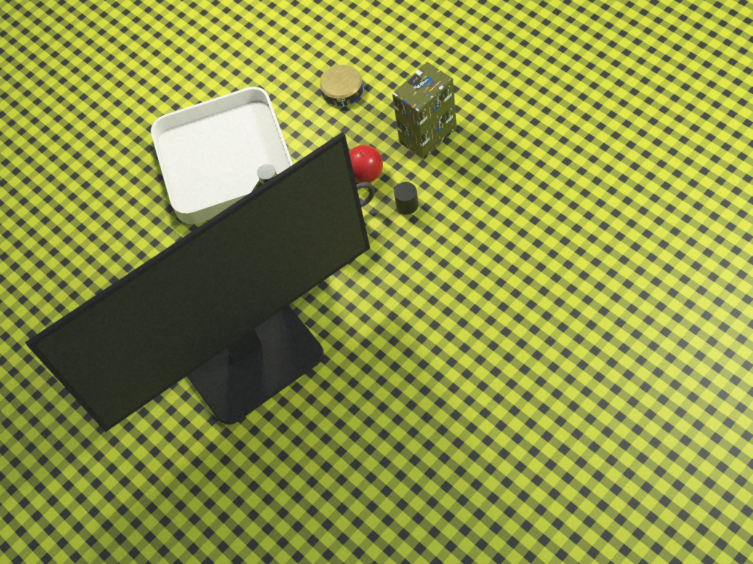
Can you measure the can located at 341,85 to the tray located at 218,151 in meters?
around 0.28 meters
what is distance of the point at 5,396 to the camera
Use meters.
around 1.96 meters
Find the distance between the can located at 341,85 and the camera. Use meters.
around 2.17 meters
How far is the point at 56,240 away from the monitor located at 216,301 in meters?
around 0.54 meters
What's the depth of the tray located at 218,151 in this frame in meters?
around 2.16 meters
What's farther from the viewpoint: the point at 265,147 or the monitor located at 216,301?
the point at 265,147
Please verify whether the lens is less than 4 meters from the box located at 425,110. (yes/no)
yes
